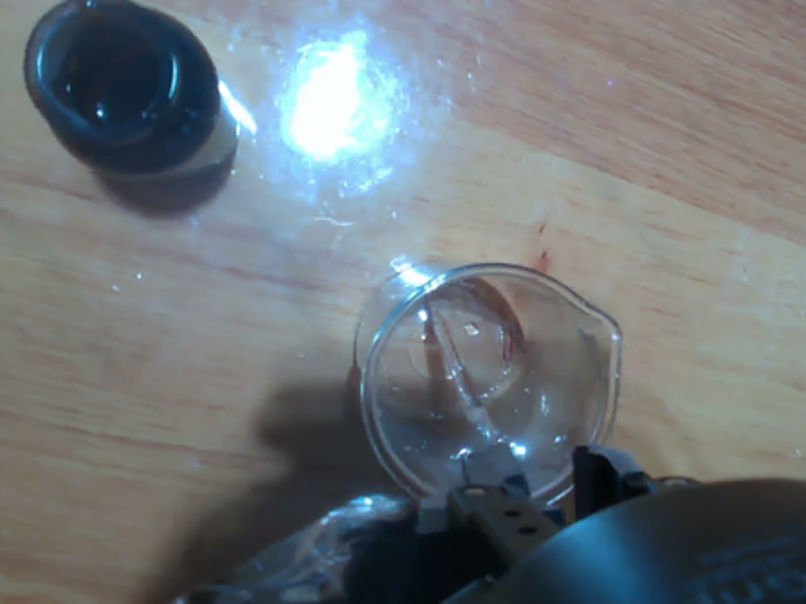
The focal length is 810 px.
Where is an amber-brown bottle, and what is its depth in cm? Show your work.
Pixel: (119, 69)
Opposite edges: (44, 116), (210, 61)
Size in the image = sqrt((210 - 44)**2 + (116 - 61)**2) = 175 px
Actual size ~ 5.3 cm
Depth = focal length * actual size / size in the image = 810 * 5.3 / 175 = 24.5 cm
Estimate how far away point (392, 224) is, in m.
0.34
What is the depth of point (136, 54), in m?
0.24
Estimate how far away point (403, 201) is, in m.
0.34
